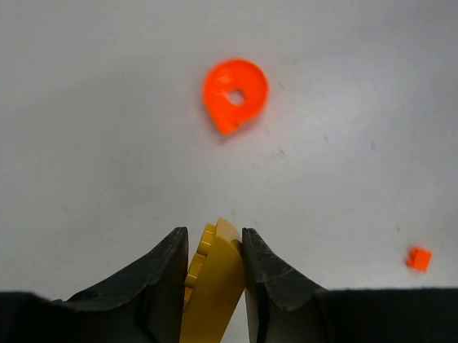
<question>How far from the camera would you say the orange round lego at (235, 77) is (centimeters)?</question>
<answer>Roughly 23.2 cm</answer>
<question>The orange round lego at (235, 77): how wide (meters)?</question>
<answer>Roughly 0.047 m</answer>
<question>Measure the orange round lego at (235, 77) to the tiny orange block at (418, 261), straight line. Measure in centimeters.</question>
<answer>Roughly 18.6 cm</answer>
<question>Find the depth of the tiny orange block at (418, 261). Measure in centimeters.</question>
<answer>Roughly 22.6 cm</answer>
